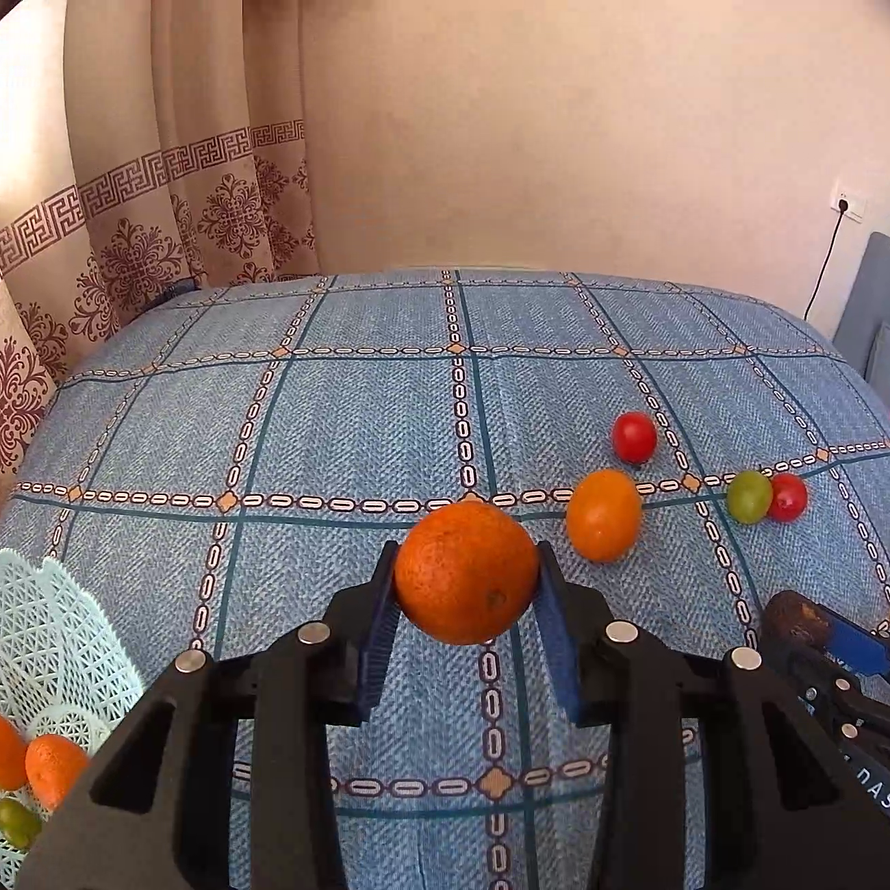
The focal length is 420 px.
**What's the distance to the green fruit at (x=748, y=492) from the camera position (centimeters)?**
Around 18.6 cm

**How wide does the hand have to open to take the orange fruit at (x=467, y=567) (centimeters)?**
Around 3.5 cm

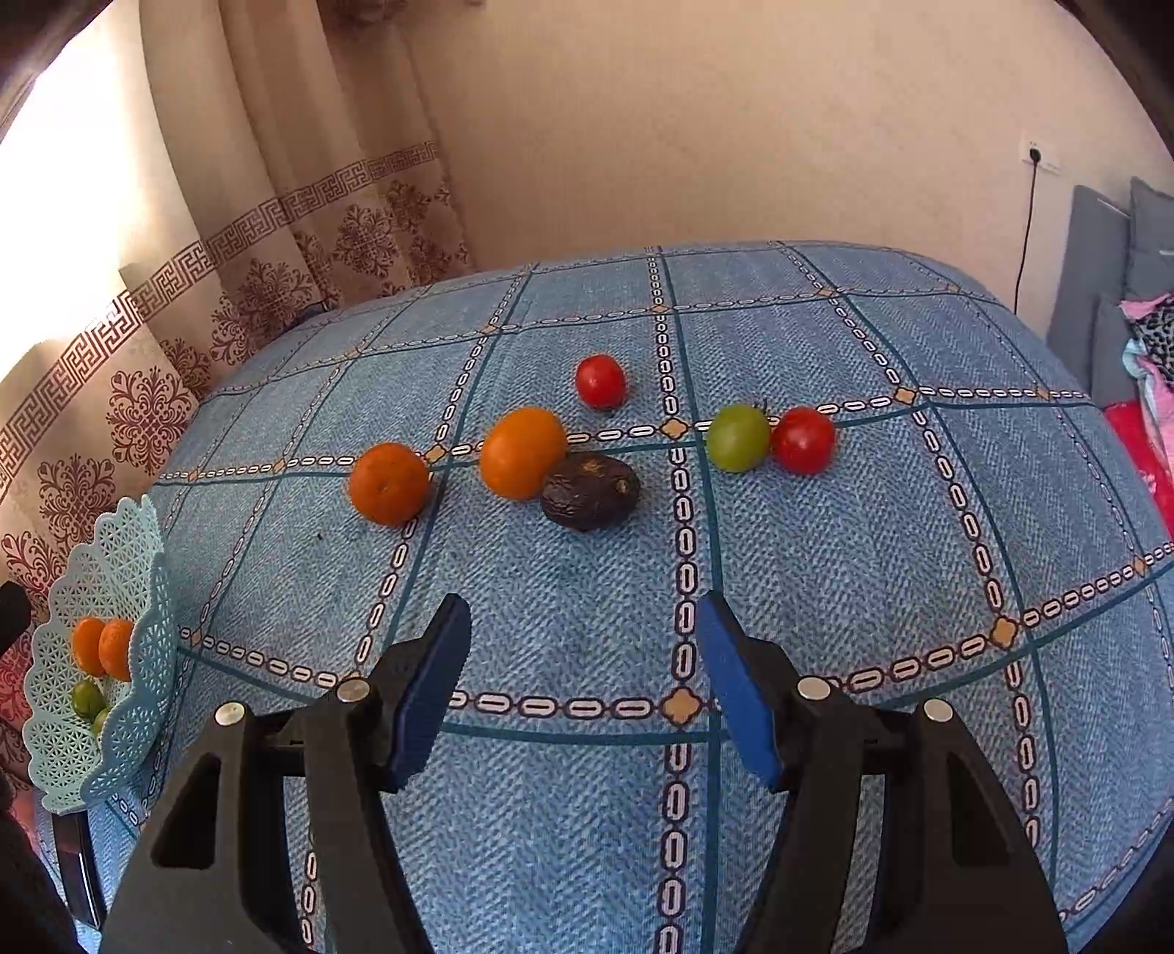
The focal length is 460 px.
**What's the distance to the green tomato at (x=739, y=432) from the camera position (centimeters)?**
Around 17.6 cm

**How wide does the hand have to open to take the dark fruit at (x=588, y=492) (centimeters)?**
Around 3.5 cm

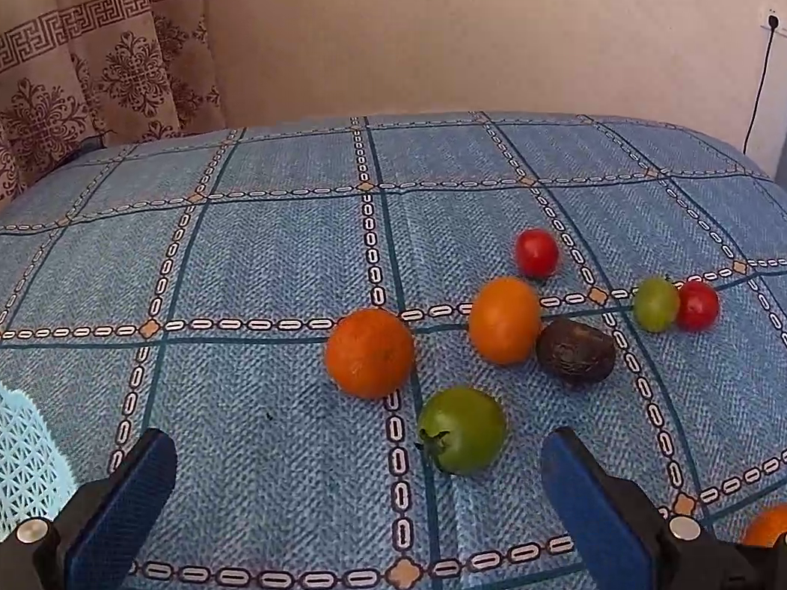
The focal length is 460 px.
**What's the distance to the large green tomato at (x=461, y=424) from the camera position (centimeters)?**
Around 16.1 cm

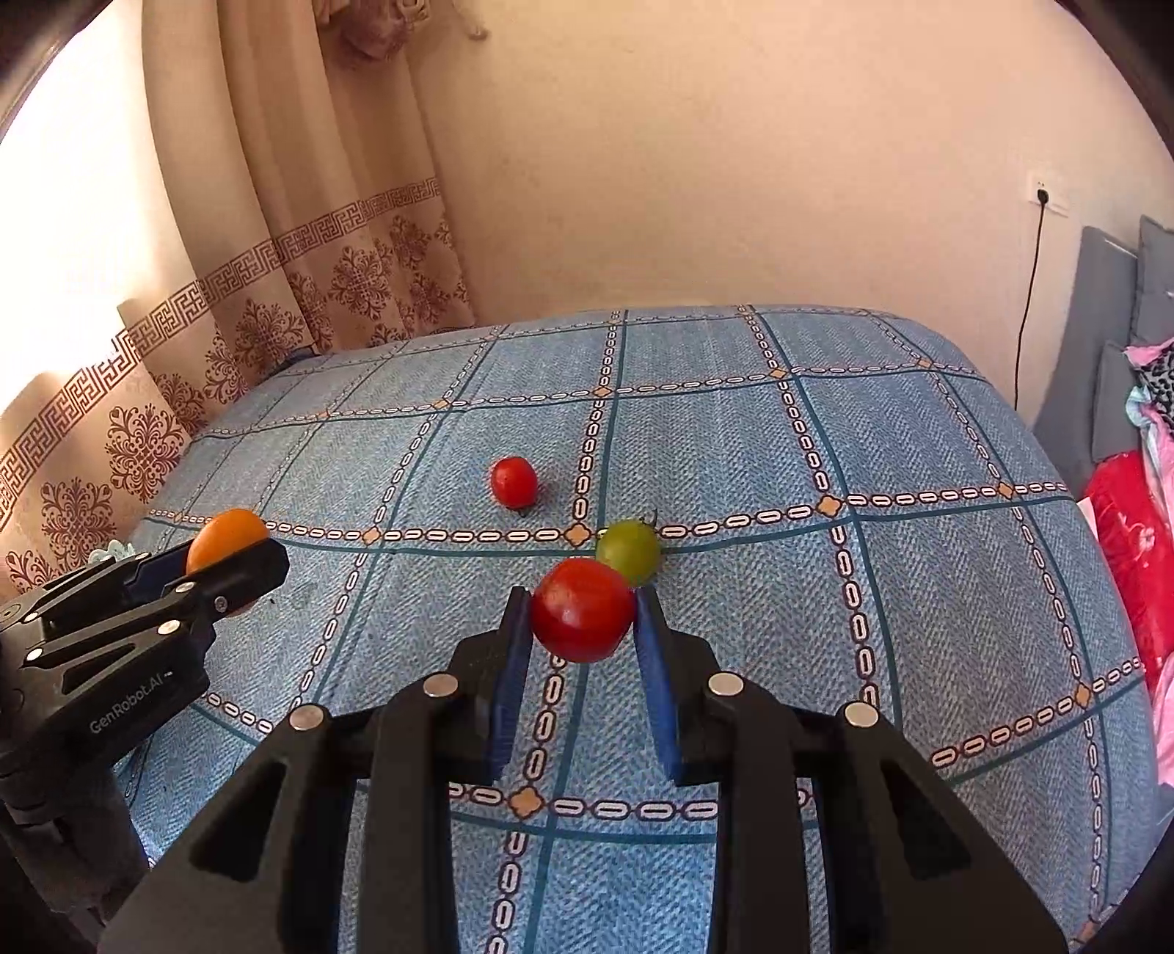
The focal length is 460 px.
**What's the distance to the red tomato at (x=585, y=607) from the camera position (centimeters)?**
Around 10.9 cm

